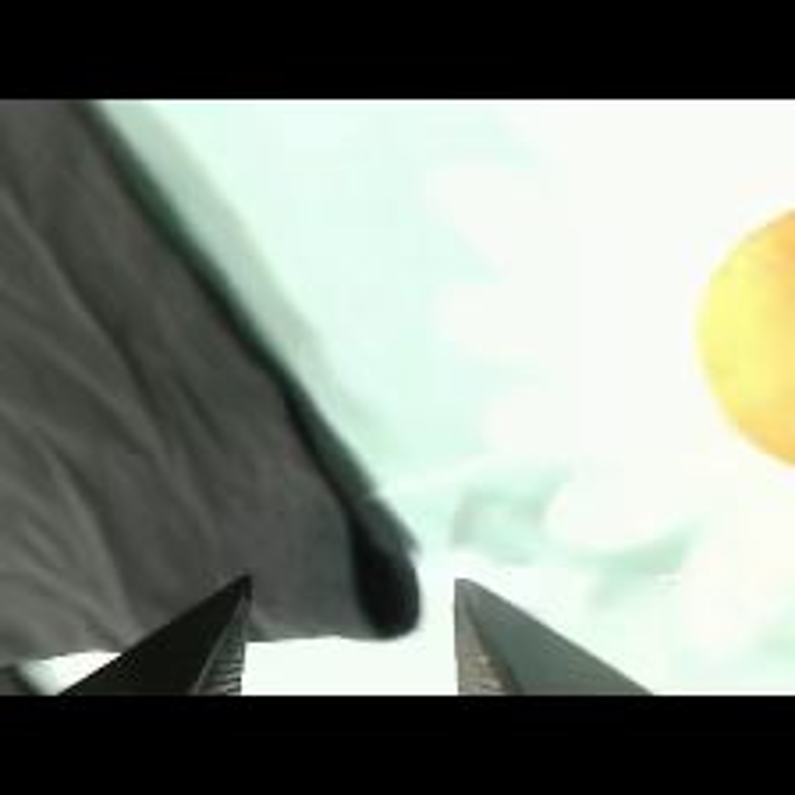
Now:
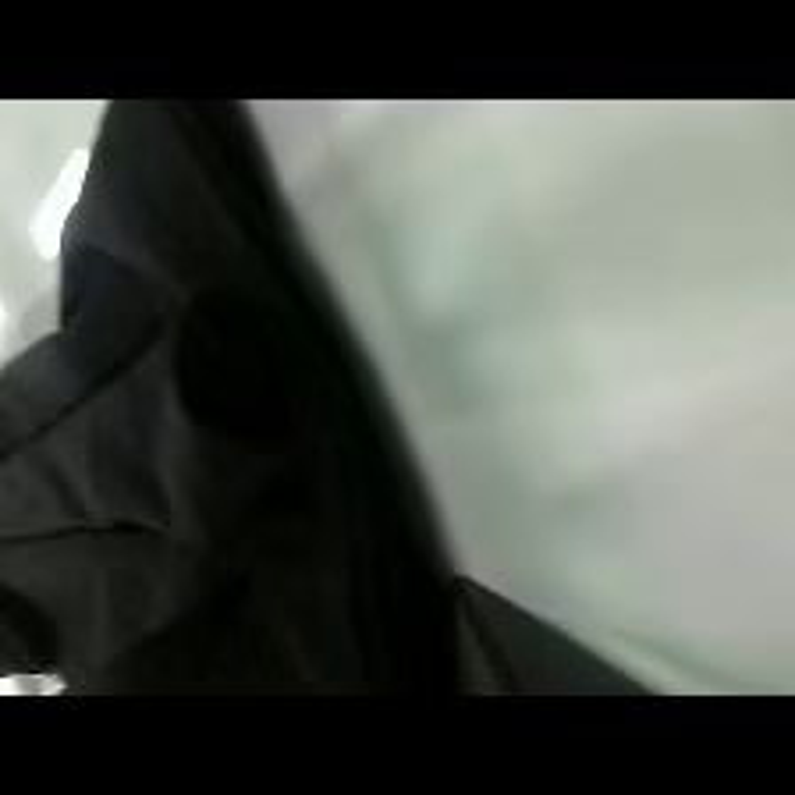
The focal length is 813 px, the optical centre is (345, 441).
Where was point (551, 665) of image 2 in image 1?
on the gripper
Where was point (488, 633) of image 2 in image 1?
on the gripper
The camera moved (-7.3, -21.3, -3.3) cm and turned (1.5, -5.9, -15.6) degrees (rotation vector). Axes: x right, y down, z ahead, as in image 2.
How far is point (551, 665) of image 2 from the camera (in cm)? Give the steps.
Match in image 1: it moves with the camera, so can't triangulate
Depth ≈ 14.2 cm
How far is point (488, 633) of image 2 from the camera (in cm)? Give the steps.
Match in image 1: it moves with the camera, so can't triangulate
Depth ≈ 16.6 cm
